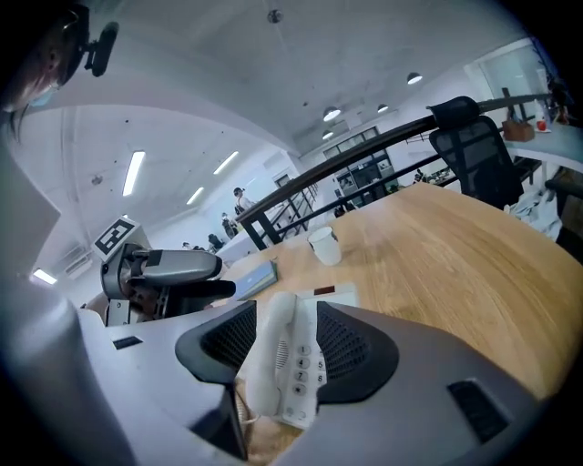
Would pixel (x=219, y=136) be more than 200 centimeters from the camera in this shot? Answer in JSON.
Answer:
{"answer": true}
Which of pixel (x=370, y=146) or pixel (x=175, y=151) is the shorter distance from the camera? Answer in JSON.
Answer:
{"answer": "pixel (x=370, y=146)"}
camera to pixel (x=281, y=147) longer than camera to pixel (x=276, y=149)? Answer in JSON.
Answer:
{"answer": false}
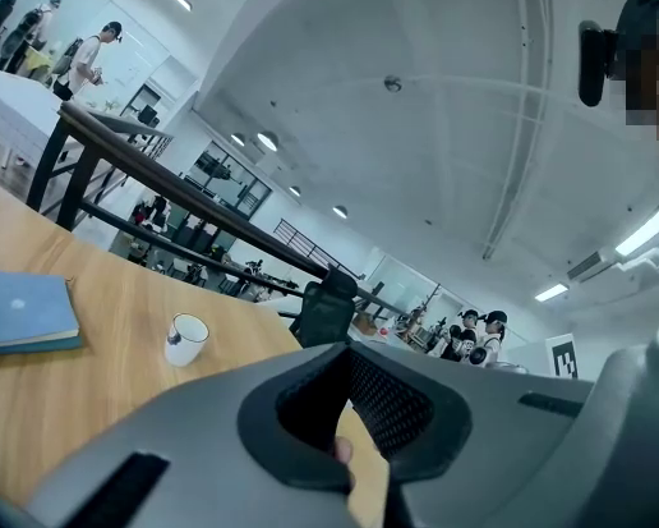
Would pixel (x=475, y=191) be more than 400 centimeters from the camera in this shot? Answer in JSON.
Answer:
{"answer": false}
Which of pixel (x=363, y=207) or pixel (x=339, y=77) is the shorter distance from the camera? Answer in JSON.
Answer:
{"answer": "pixel (x=339, y=77)"}
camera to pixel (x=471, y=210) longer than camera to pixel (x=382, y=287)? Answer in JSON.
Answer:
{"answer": false}
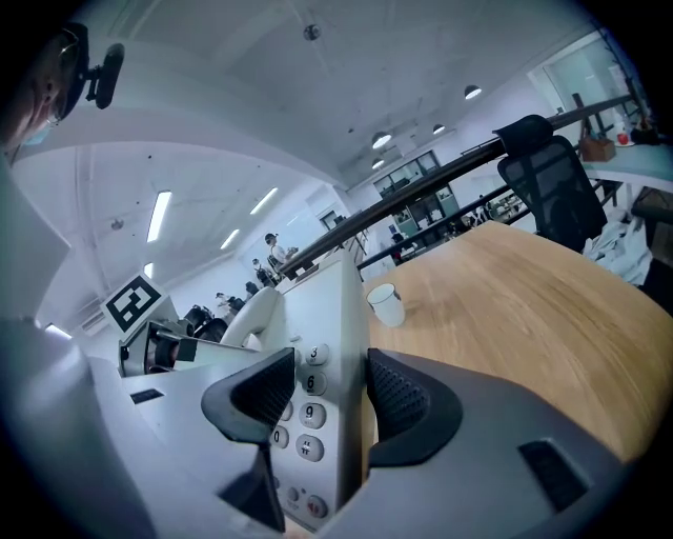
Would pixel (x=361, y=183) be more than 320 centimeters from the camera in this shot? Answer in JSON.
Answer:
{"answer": true}
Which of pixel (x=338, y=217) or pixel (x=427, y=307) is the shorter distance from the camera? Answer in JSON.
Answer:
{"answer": "pixel (x=427, y=307)"}
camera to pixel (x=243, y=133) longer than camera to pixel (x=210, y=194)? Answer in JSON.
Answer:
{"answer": false}
